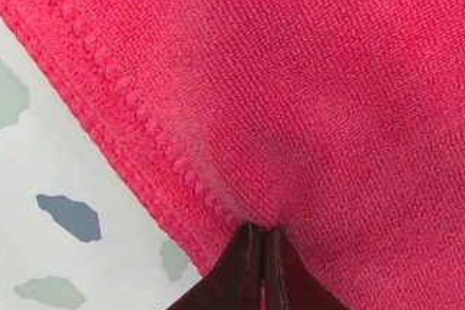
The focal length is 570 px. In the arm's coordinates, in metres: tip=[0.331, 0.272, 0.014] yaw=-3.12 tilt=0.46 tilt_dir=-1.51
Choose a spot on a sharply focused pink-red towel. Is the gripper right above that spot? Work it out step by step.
Sharply focused pink-red towel: at (415, 42)
Going straight down, the gripper lands at: (263, 238)
Error right in the image ~ 0.034 m
Error up in the image ~ 0.052 m
Image right, in the arm's axes = (cos(yaw), sin(yaw)) = (cos(-3.12), sin(-3.12)) = (-1.000, -0.022)
Image up, in the arm's axes = (-sin(yaw), cos(yaw)) = (0.022, -1.000)
Move = error right * image right + error up * image up = 0.034 * (-1.000, -0.022) + 0.052 * (0.022, -1.000) = (-0.033, -0.053) m
Target = tip + move = (0.331, 0.272) + (-0.033, -0.053) = (0.298, 0.219) m
Length of the move = sqrt((-0.033)**2 + (-0.053)**2) = 0.062 m
Lined up (within 0.02 m)? 0.062 >= 0.02, so no
